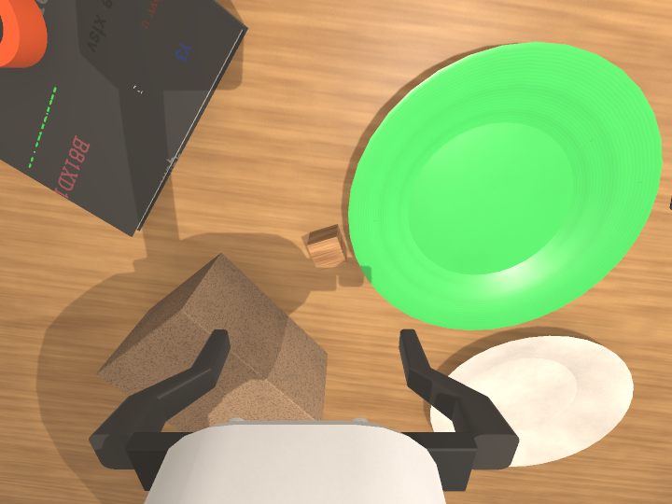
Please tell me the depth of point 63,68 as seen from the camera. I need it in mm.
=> approx. 207 mm
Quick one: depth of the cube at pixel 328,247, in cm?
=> approx. 24.5 cm
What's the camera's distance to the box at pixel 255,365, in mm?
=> approx. 234 mm
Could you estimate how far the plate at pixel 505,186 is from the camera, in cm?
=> approx. 23.8 cm
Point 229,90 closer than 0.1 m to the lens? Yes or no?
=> no
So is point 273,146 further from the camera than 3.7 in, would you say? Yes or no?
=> yes
